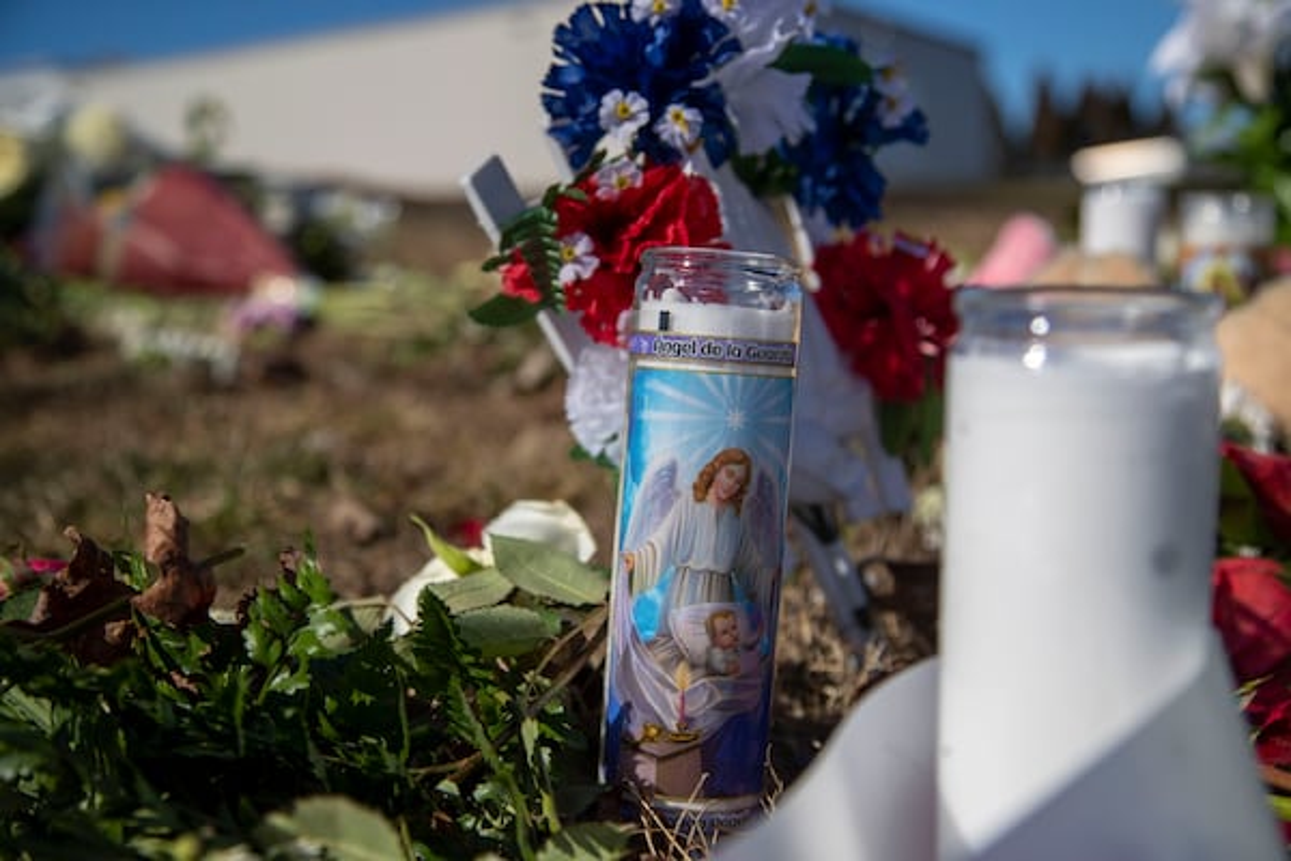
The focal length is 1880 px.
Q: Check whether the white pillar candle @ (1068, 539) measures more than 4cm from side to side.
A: Yes.
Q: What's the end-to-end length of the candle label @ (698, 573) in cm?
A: 14.5
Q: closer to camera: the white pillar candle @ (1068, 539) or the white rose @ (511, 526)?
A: white pillar candle
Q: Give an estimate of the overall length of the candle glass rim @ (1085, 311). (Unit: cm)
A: 6.6
